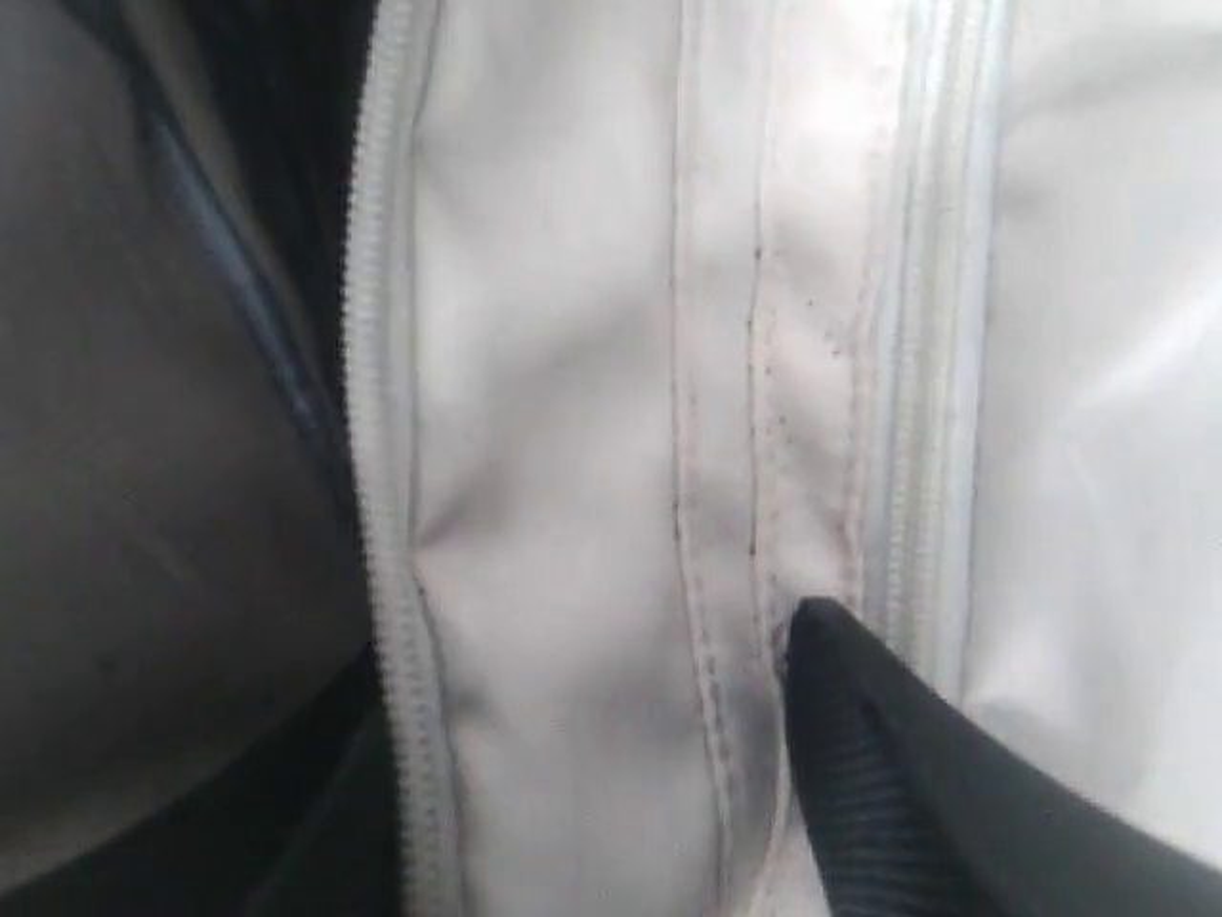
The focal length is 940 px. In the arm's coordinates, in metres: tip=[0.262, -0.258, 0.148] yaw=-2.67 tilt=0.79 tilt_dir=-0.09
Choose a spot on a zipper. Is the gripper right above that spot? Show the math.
Zipper: at (405, 648)
Spot straight below the gripper: (621, 667)
Error right in the picture ≈ -0.004 m
Error up in the picture ≈ 0.007 m
Picture right, in the arm's axes = (cos(yaw), sin(yaw)) = (cos(-2.67), sin(-2.67)) = (-0.891, -0.454)
Picture up, in the arm's axes = (-sin(yaw), cos(yaw)) = (0.454, -0.891)
Move = error right · picture right + error up · picture up = -0.004 · (-0.891, -0.454) + 0.007 · (0.454, -0.891) = (0.007, -0.004) m
Target = tip + move = (0.262, -0.258) + (0.007, -0.004) = (0.269, -0.262) m
Distance to move = √(0.007² + (-0.004)²) = 0.008 m
Lined up (within 0.02 m)? 0.008 < 0.02, so yes
